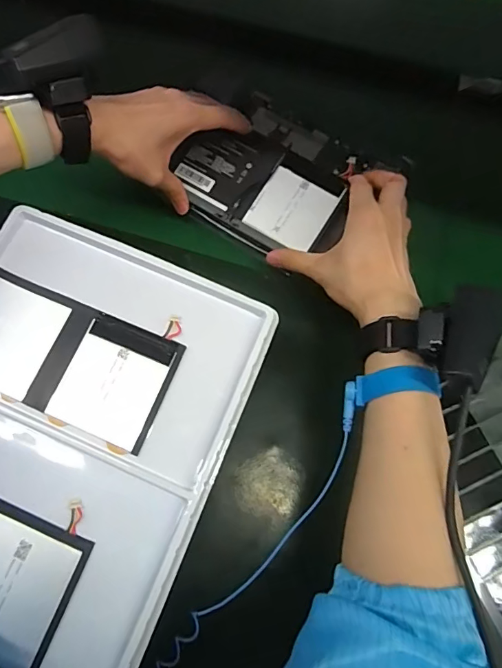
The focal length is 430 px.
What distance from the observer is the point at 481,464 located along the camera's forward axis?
0.418m

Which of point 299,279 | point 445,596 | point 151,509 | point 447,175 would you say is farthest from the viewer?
point 447,175

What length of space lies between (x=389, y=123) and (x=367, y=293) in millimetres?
275

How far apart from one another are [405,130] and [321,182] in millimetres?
141

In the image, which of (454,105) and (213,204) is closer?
(213,204)

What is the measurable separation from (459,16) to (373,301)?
2.349 ft

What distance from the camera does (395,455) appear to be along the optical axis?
0.999ft

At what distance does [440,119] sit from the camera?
0.551 m

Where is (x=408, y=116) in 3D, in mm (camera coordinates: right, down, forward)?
(171, -247, 543)

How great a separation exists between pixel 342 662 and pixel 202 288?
26.2 cm

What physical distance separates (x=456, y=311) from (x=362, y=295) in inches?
2.60

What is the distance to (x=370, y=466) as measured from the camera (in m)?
0.312

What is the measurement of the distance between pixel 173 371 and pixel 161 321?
42 millimetres

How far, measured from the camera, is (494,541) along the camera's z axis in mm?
397

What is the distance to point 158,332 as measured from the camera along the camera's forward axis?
1.113ft

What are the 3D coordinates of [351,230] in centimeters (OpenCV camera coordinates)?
(8.0, -8.8, 39.3)

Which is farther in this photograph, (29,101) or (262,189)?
(262,189)

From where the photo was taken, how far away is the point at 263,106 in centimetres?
49.5

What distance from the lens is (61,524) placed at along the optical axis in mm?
286

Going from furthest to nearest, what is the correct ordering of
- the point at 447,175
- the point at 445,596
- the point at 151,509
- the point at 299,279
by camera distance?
the point at 447,175, the point at 299,279, the point at 151,509, the point at 445,596

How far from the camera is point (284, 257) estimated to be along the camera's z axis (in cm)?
43.4

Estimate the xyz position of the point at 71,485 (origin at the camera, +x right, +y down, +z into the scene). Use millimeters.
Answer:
(-135, 113, 298)

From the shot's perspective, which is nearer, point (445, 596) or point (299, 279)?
point (445, 596)
